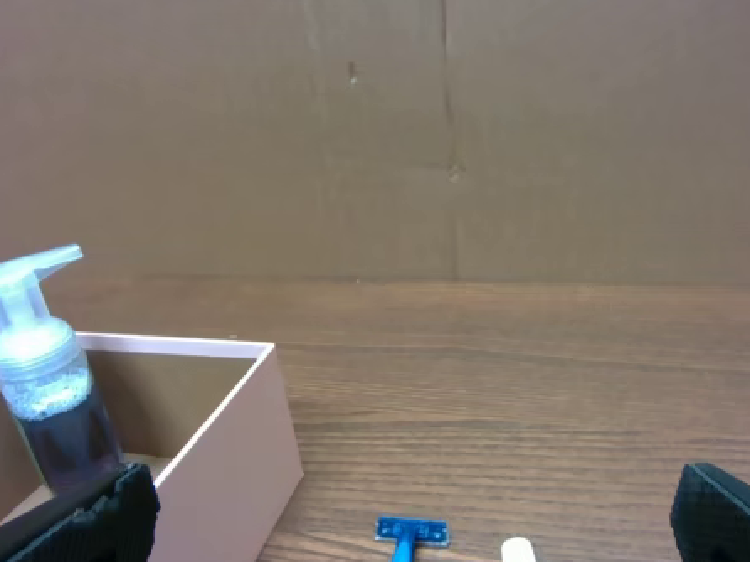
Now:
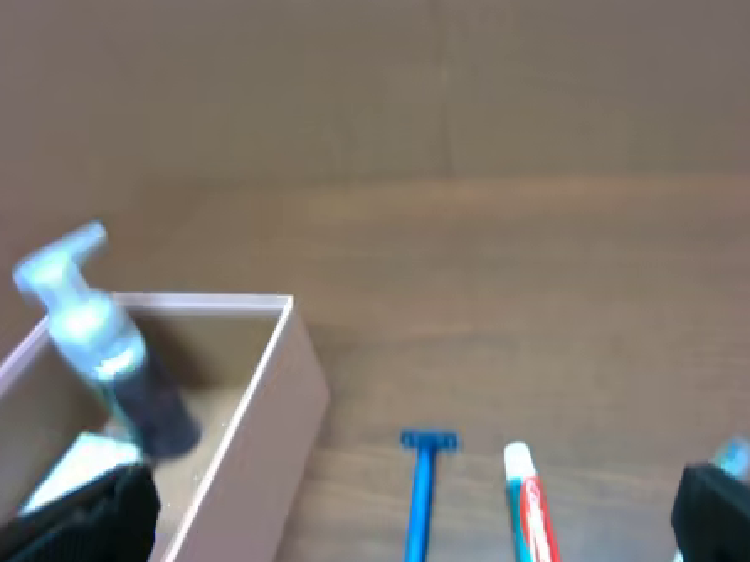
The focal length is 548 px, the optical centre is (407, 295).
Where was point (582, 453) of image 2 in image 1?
[595, 557]
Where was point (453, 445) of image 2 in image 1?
[439, 537]
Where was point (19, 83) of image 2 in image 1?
[41, 158]
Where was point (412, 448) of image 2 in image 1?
[391, 539]
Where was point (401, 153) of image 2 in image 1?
[403, 251]
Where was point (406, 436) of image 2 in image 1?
[384, 525]
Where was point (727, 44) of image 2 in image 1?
[726, 162]
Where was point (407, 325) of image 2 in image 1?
[396, 409]
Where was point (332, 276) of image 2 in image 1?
[319, 358]
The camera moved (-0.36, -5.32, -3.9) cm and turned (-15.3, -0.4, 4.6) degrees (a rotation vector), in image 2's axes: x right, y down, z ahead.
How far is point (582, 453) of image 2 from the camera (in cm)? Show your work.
Same point in image 1: (595, 557)
Lens distortion: small
With the camera's turn undone = (595, 557) rotated by (15.3, 0.4, -4.6) degrees = (597, 380)
Shift in y = 380 - 453 = -73 px
Pixels from centre = 380 - 295 = 85 px
Depth = (focal length × move down - pixels from centre × move ahead) / shift = (548 × (-5.32) - 85 × (-3.9)) / (-73) = (-2915.36 - (-331.5)) / (-73) = -2583.86 / (-73) = 35.4 cm
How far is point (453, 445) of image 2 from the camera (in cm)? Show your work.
Same point in image 1: (439, 537)
Lens distortion: small
With the camera's turn undone = (439, 537) rotated by (15.3, 0.4, -4.6) degrees = (453, 374)
Shift in y = 374 - 445 = -71 px
Pixels from centre = 374 - 295 = 79 px
Depth = (focal length × move down - pixels from centre × move ahead) / shift = (548 × (-5.32) - 79 × (-3.9)) / (-71) = (-2915.36 - (-308.1)) / (-71) = -2607.26 / (-71) = 36.7 cm
